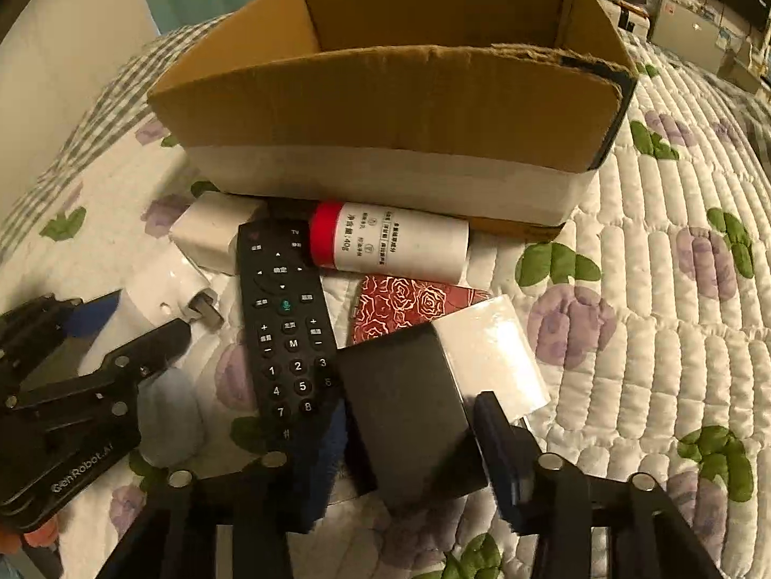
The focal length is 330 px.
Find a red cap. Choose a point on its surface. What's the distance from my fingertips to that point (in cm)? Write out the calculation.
Where the fingertips would meet: pixel (414, 402), depth ≈ 12.9 cm
Red cap: pixel (324, 233), depth ≈ 15.0 cm
Forward = object depth - fingertip depth = 15.0 - 12.9 = 2.1 cm
Right of the fingertips ≈ -4.2 cm
Down from the fingertips ≈ -7.4 cm
Straight-line distance = √(forward² + right² + down²) = √(2.1² + (-4.2)² + (-7.4)²) = 8.8 cm
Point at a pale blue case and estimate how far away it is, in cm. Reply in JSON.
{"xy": [170, 418], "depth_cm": 13.4}
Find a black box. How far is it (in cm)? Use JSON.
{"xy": [409, 418], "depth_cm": 10.9}
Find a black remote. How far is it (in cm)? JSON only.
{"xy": [285, 317], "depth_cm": 14.5}
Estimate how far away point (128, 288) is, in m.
0.123
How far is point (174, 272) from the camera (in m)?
0.134
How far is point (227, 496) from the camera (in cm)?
6.3
